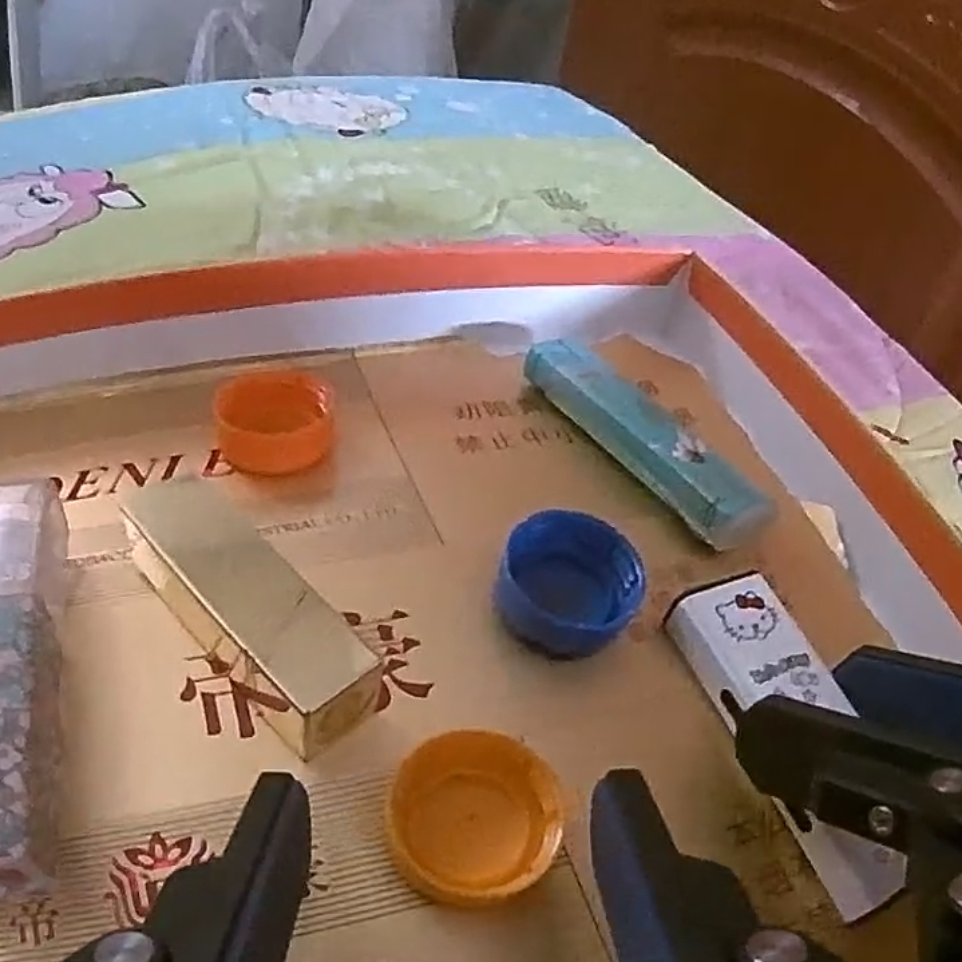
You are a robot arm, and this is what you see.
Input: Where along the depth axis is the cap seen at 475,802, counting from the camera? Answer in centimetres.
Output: 13.9 cm
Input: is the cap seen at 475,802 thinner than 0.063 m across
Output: Yes
